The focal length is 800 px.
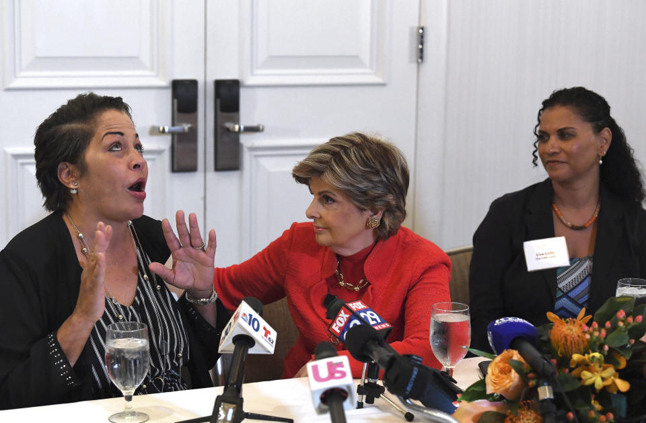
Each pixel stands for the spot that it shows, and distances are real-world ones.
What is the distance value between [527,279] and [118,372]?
5.32 ft

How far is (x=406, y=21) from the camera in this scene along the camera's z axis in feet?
12.3

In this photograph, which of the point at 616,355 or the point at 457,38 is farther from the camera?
the point at 457,38

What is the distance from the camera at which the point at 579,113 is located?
2867mm

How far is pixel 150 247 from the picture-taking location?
7.49ft

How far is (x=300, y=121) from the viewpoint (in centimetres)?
363

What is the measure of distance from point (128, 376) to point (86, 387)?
363 millimetres

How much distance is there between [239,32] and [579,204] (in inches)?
62.6

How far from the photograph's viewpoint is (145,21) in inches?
130

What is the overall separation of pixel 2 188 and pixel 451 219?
6.86 ft

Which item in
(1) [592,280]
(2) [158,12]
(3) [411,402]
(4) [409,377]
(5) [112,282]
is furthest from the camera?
(2) [158,12]

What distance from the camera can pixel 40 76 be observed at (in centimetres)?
319

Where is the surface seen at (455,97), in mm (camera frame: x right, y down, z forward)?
(644, -554, 3916)

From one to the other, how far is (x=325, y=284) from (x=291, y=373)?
285 millimetres

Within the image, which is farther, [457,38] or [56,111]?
[457,38]

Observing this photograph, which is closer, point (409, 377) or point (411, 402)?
point (409, 377)

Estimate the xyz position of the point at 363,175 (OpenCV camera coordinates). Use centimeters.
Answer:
(12, -10, 227)

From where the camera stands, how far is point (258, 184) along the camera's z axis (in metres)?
3.59

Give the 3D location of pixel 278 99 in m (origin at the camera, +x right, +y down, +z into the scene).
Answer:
(-0.20, -0.50, 3.58)

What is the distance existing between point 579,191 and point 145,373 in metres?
1.82

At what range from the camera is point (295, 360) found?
2.34m

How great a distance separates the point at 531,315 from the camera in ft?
9.13

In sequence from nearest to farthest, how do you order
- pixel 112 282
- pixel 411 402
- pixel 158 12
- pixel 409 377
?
pixel 409 377 → pixel 411 402 → pixel 112 282 → pixel 158 12
